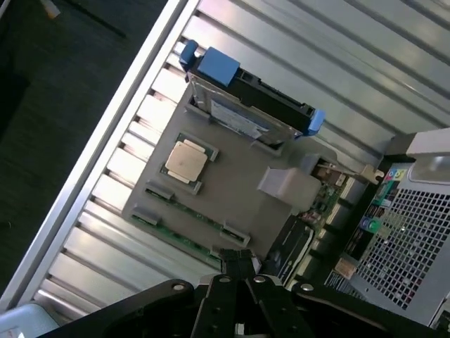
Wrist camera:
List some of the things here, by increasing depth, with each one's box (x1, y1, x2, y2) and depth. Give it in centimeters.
1. light blue plastic object: [179, 40, 198, 72]; 20.1 cm
2. light blue plastic object: [305, 109, 326, 136]; 20.2 cm
3. light blue plastic object: [198, 47, 240, 87]; 20.5 cm
4. green circuit board: [299, 166, 348, 231]; 29.2 cm
5. light blue plastic object: [0, 303, 59, 338]; 33.0 cm
6. green circuit board: [131, 215, 220, 267]; 34.3 cm
7. green circuit board: [146, 189, 245, 243]; 34.9 cm

